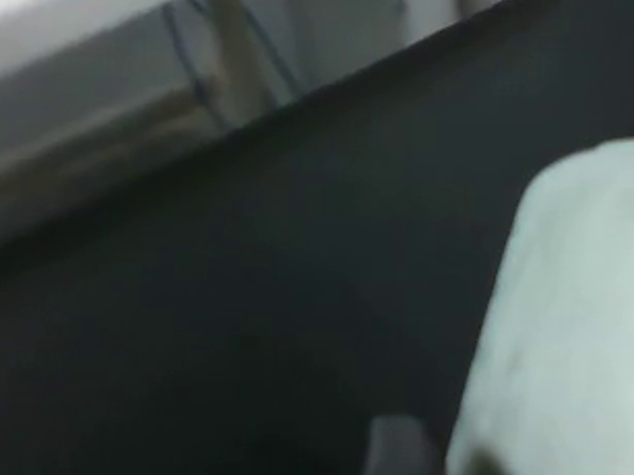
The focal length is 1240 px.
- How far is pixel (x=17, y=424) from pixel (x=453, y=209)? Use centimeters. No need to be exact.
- approximately 21cm
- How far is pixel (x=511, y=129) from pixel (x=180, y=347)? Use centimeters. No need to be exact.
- approximately 19cm
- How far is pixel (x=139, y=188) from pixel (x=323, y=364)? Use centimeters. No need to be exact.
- approximately 15cm
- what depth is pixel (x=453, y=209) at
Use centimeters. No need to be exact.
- approximately 56cm
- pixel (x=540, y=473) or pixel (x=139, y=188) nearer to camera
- pixel (x=540, y=473)
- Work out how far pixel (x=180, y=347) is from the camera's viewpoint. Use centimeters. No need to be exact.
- approximately 53cm
